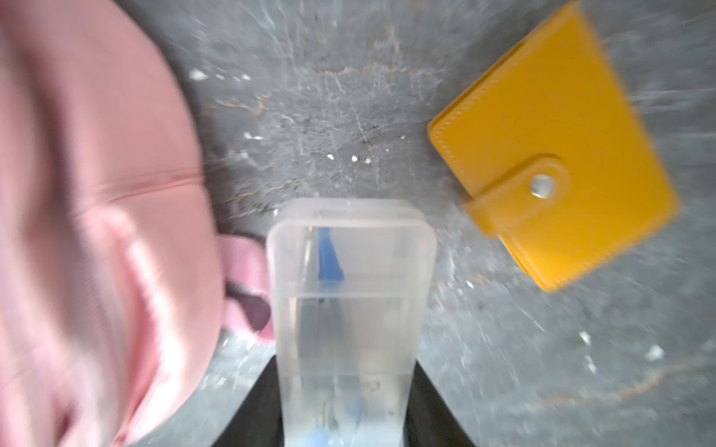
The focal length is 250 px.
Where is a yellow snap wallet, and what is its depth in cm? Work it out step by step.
Position in the image: (554, 155)
Edges: (496, 63), (609, 260)
Span in the image = sqrt((609 - 496)**2 + (260 - 63)**2) = 227 px
Physical span ~ 11.0 cm
Distance = focal length * physical span / span in the image = 250 * 11.0 / 227 = 12.1 cm
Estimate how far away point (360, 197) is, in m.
0.15
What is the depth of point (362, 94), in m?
0.13
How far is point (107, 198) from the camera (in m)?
0.09
